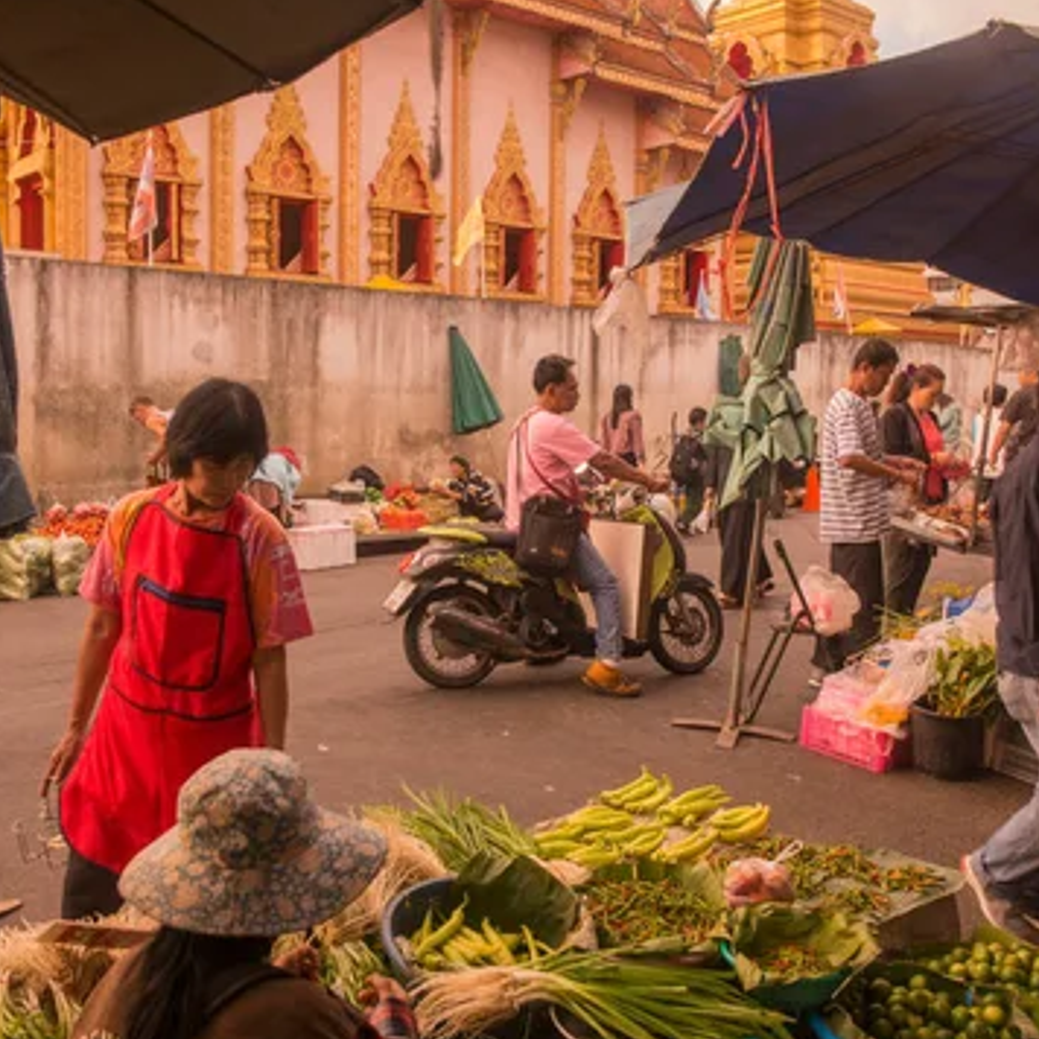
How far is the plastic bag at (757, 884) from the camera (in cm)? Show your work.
Edges: (723, 881), (792, 881)
Real size ≈ 17.8 cm
Size in the image = 792 − 723 = 69 px
Focal length ≈ 1220 px
Distance from the camera = focal length × real size ÷ size in the image = 1220 × 17.8 ÷ 69 = 314.7 cm
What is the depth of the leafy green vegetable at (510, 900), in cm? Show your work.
Edges: (455, 880), (579, 911)
Real size ≈ 32.0 cm
Size in the image = √((579 − 455)² + (911 − 880)²) = 128 px
Distance from the camera = focal length × real size ÷ size in the image = 1220 × 32.0 ÷ 128 = 305.0 cm
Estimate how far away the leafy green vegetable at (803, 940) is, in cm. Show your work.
Edges: (728, 952), (872, 929)
Real size ≈ 34.8 cm
Size in the image = √((872 − 728)² + (952 − 929)²) = 146 px
Distance from the camera = focal length × real size ÷ size in the image = 1220 × 34.8 ÷ 146 = 290.8 cm
